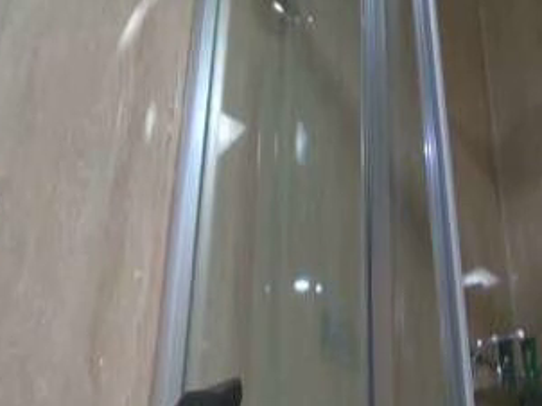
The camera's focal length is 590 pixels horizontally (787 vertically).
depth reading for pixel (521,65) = 1.49 metres.
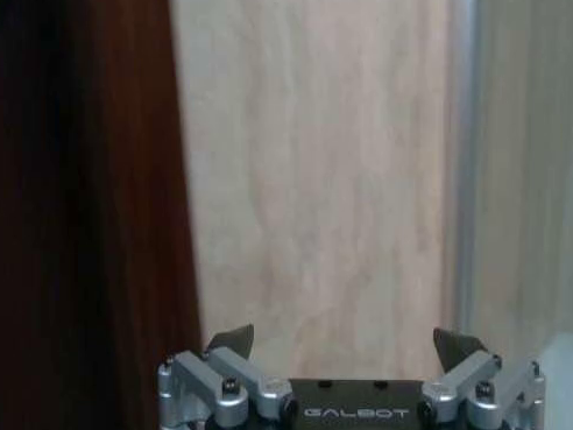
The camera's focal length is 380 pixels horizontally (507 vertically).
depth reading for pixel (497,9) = 0.59 metres.
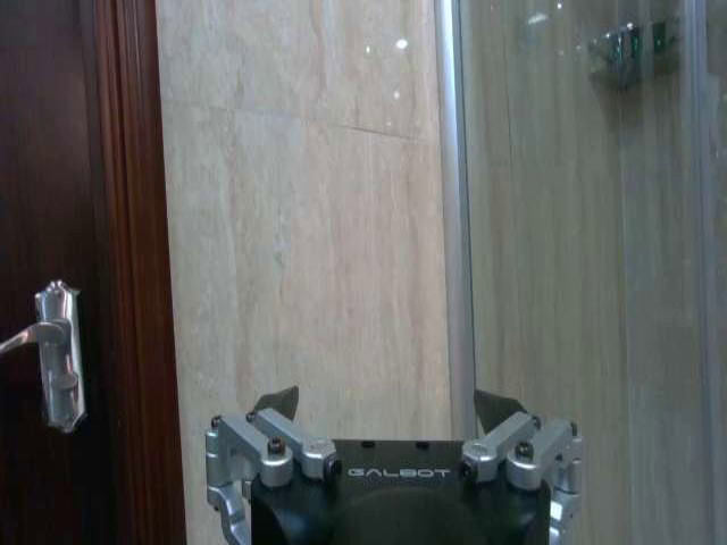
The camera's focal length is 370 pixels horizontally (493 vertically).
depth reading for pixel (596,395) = 0.54 metres.
